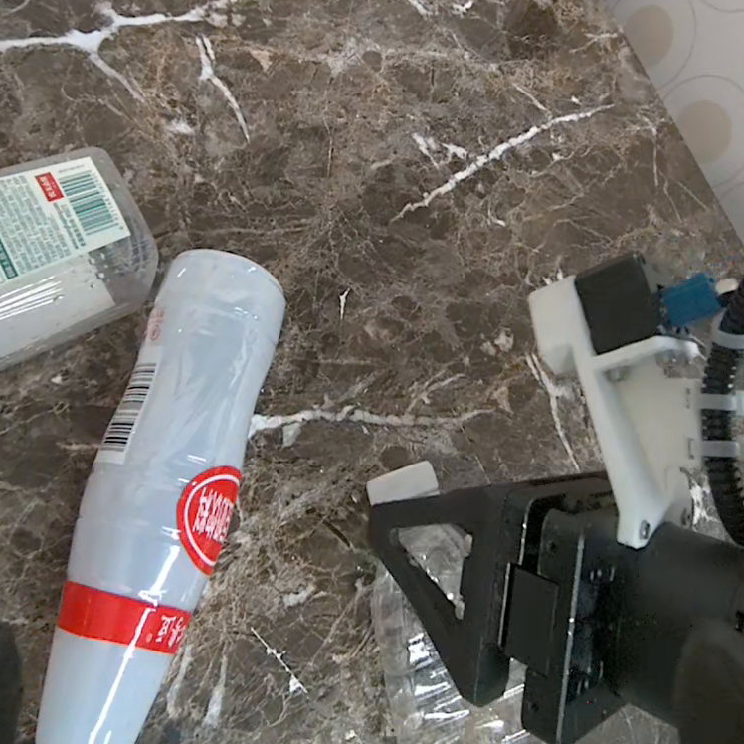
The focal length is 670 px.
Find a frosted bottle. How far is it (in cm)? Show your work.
Location: (165, 483)
Edge pixels: (72, 545), (205, 584)
Span in the image = √((205 - 72)² + (584 - 545)²) = 139 px
Real span ≈ 4.9 cm
Depth = focal length · real span / span in the image = 670 · 4.9 / 139 = 23.6 cm
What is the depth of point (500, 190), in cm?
46.7
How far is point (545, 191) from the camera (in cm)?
48.8
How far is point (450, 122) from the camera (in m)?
0.47
